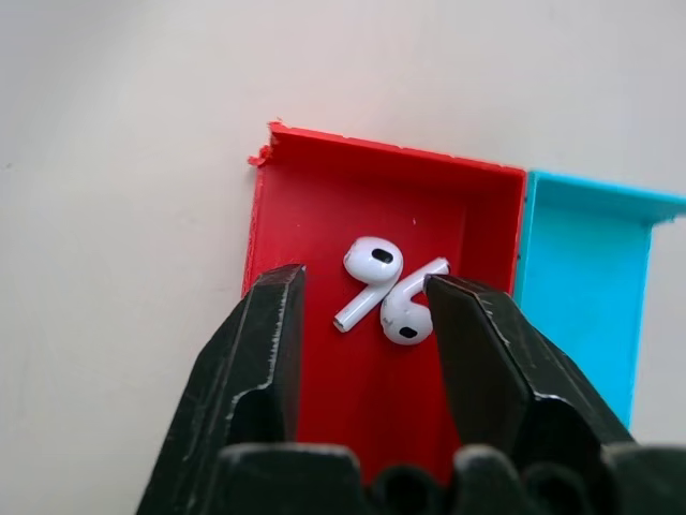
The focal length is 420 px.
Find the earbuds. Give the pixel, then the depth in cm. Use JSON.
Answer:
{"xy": [385, 293], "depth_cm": 14.5}

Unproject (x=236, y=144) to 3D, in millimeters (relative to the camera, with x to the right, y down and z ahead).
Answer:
(-33, -37, 141)

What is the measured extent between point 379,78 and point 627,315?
129 mm

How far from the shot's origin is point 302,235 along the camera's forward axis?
5.60 inches

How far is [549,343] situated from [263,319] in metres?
0.05

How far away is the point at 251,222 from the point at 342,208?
3.1 centimetres

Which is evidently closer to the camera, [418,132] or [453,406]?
[453,406]

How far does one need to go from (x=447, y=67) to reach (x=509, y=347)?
0.12m

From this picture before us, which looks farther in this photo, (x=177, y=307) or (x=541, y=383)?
(x=177, y=307)

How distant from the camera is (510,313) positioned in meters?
0.07

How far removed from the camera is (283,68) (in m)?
0.14

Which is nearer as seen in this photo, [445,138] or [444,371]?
[444,371]

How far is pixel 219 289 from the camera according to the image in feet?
0.46

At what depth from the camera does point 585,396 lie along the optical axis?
62 millimetres

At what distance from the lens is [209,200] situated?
13.9 cm

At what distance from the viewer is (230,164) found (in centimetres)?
14.0

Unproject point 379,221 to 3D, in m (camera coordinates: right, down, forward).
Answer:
(0.015, -0.012, 0.147)

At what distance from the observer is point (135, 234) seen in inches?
5.35
